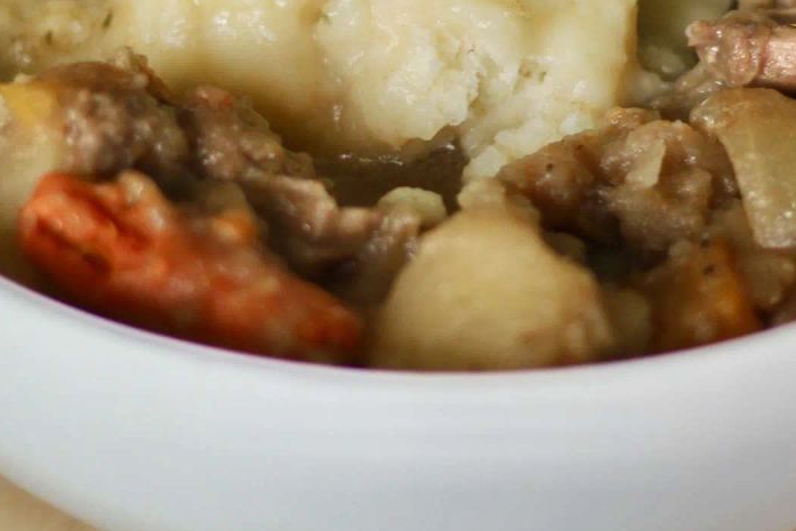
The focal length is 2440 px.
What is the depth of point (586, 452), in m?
0.24
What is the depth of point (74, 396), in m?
0.24
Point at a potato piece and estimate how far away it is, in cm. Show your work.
Position in the image: (489, 303)
Opposite edges: (384, 305), (601, 300)
Span in the image = √((601 − 384)² + (305 − 300)²) = 217 px
Physical span ≈ 2.2 cm
Depth = focal length × physical span / span in the image = 2440 × 2.2 / 217 = 24.7 cm
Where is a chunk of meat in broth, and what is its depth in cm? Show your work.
Position in the image: (200, 162)
Opposite edges: (1, 87), (412, 244)
Span in the image = √((412 − 1)² + (244 − 87)²) = 440 px
Physical span ≈ 4.9 cm
Depth = focal length × physical span / span in the image = 2440 × 4.9 / 440 = 27.2 cm
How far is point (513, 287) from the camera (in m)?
0.25
